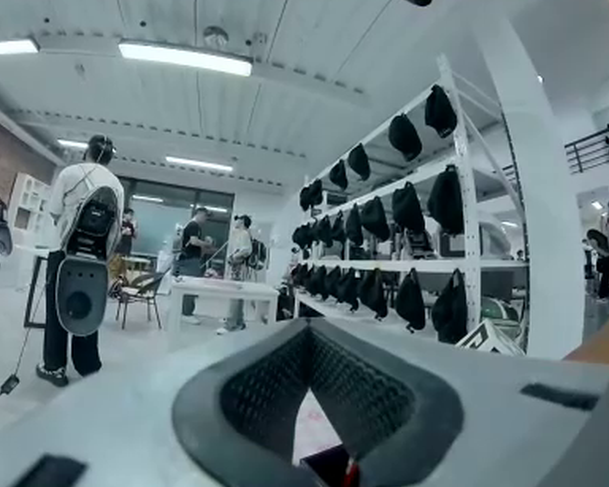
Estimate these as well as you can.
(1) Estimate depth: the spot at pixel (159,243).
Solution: 4.61 m.
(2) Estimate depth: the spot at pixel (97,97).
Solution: 2.41 m.
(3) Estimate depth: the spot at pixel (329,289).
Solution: 1.64 m.
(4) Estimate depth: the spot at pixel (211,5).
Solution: 1.31 m.
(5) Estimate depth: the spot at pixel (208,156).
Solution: 4.06 m.
